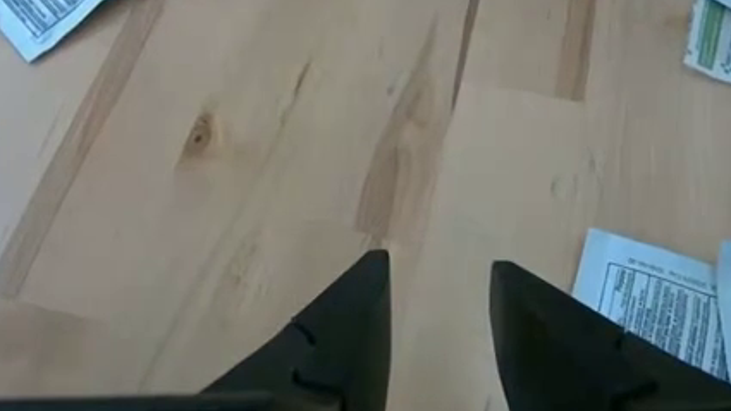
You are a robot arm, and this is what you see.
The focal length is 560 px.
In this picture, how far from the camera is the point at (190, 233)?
18.2 centimeters

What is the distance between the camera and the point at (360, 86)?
19.7 centimeters

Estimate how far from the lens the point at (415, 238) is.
17.6 centimeters

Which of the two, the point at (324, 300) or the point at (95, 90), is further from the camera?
the point at (95, 90)

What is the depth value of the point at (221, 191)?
18.7 centimeters

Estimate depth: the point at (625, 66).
19.3 centimeters

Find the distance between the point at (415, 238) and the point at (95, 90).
12.8 centimeters

